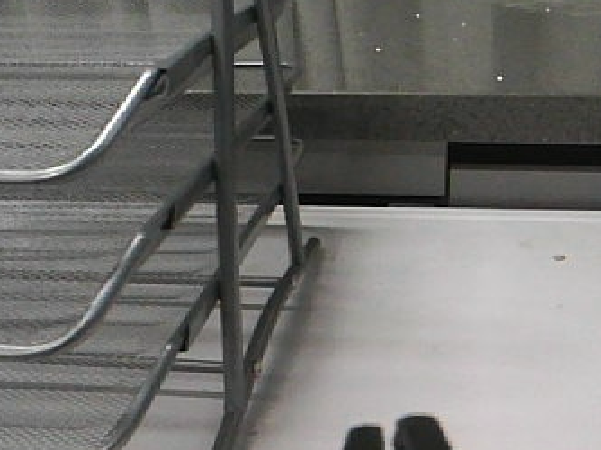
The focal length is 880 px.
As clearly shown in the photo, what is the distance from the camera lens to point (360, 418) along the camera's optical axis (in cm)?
44.9

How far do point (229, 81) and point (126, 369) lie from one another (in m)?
0.178

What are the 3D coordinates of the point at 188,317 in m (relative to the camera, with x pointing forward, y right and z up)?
(0.399, -0.050, -0.041)

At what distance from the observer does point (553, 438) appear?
1.392 ft

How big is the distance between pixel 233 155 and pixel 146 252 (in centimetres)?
8.5

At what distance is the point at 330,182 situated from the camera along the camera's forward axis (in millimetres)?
708

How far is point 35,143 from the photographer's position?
1.199ft

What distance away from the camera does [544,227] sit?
65.0 cm

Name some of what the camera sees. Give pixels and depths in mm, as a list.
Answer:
- rack (231, 197): 420 mm

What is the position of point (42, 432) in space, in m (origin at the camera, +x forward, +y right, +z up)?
(0.440, -0.123, -0.100)

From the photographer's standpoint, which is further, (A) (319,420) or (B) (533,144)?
(B) (533,144)

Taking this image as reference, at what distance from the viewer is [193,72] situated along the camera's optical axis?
0.382 metres

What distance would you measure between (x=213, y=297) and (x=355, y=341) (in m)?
0.126

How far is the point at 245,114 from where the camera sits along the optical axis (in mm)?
495

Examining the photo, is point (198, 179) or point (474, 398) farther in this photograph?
point (474, 398)

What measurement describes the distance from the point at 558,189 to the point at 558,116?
0.062 metres

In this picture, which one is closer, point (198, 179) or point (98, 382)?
point (198, 179)

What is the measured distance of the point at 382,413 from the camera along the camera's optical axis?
0.453 m
